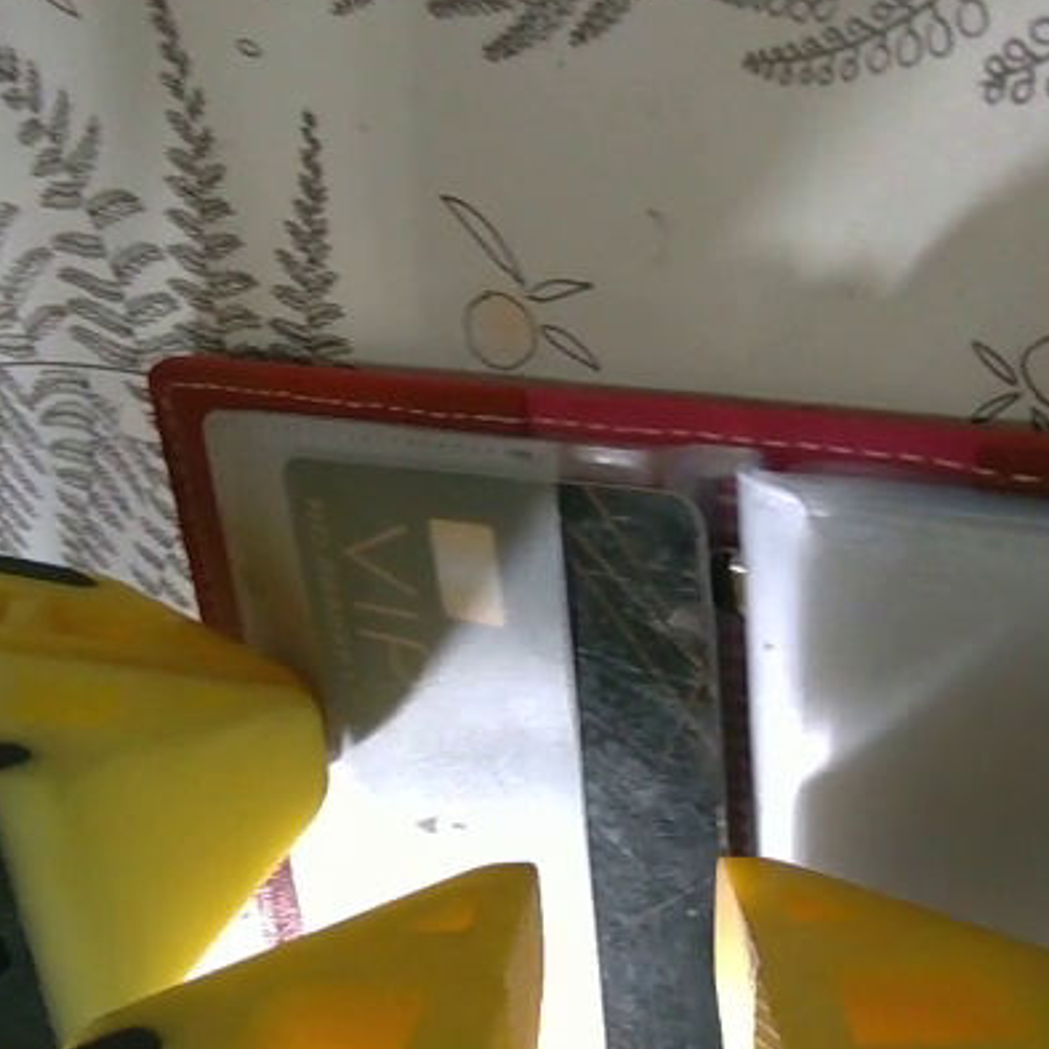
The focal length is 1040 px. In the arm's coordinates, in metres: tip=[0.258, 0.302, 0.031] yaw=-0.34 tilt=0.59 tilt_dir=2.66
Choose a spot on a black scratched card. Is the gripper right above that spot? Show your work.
Black scratched card: pixel (642, 677)
Spot straight below the gripper: (715, 818)
Gap right in the picture ≈ -0.008 m
Gap up in the picture ≈ 0.014 m
Picture right, in the arm's axes = (cos(yaw), sin(yaw)) = (cos(-0.34), sin(-0.34)) = (0.943, -0.333)
Picture up, in the arm's axes = (-sin(yaw), cos(yaw)) = (0.333, 0.943)
Move = gap right · picture right + gap up · picture up = -0.008 · (0.943, -0.333) + 0.014 · (0.333, 0.943) = (-0.003, 0.016) m
Target = tip + move = (0.258, 0.302) + (-0.003, 0.016) = (0.255, 0.318) m
Length of the move = √((-0.003)² + 0.016²) = 0.016 m
Lined up (within 0.02 m)? 0.016 < 0.02, so yes
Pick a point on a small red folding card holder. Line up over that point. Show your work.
Small red folding card holder: pixel (957, 443)
Spot straight below the gripper: (715, 818)
Gap right in the picture ≈ 0.020 m
Gap up in the picture ≈ 0.042 m
Picture right, in the arm's axes = (cos(yaw), sin(yaw)) = (cos(-0.34), sin(-0.34)) = (0.943, -0.333)
Picture up, in the arm's axes = (-sin(yaw), cos(yaw)) = (0.333, 0.943)
Move = gap right · picture right + gap up · picture up = 0.020 · (0.943, -0.333) + 0.042 · (0.333, 0.943) = (0.033, 0.033) m
Target = tip + move = (0.258, 0.302) + (0.033, 0.033) = (0.291, 0.335) m
Length of the move = √(0.033² + 0.033²) = 0.047 m
Lined up before the move (within 0.02 m)? 0.047 ≥ 0.02, so no
